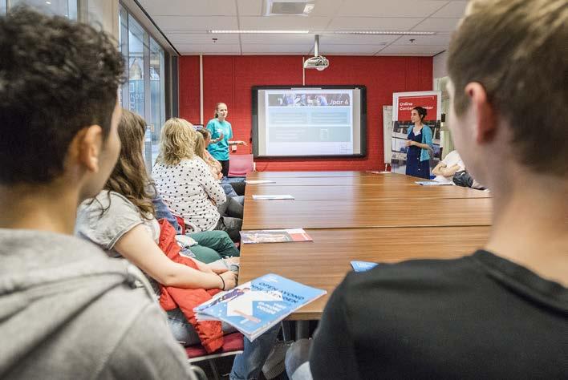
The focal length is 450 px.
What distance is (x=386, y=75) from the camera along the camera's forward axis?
8.40 metres

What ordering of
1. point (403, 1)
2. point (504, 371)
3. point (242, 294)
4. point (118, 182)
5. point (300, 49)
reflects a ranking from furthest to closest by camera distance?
1. point (300, 49)
2. point (403, 1)
3. point (118, 182)
4. point (242, 294)
5. point (504, 371)

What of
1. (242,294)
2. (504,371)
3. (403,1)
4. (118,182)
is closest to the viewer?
(504,371)

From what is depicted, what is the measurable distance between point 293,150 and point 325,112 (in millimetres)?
911

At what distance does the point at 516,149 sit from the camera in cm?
51

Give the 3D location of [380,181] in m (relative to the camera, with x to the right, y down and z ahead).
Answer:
(0.95, -0.08, 4.48)

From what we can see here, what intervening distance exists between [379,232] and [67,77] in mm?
1641

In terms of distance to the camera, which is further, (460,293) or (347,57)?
(347,57)

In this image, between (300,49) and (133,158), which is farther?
(300,49)

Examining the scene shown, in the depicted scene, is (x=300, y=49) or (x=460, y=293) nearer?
(x=460, y=293)

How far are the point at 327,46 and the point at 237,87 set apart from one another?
5.97ft

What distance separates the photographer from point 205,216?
3.03m

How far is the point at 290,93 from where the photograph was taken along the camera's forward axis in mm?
8250

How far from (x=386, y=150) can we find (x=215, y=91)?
3322 millimetres

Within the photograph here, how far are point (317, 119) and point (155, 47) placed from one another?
309 cm

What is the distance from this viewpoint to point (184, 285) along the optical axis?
1.56 meters

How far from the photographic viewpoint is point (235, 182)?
5.68m

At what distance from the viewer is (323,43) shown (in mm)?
7160

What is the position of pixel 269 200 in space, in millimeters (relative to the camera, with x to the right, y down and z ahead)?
(-96, 68, 3100)

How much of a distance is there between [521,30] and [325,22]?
5774 millimetres

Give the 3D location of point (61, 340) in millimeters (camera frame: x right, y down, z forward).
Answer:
(-245, 165, 499)

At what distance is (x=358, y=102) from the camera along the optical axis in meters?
8.38

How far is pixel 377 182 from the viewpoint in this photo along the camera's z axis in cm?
441
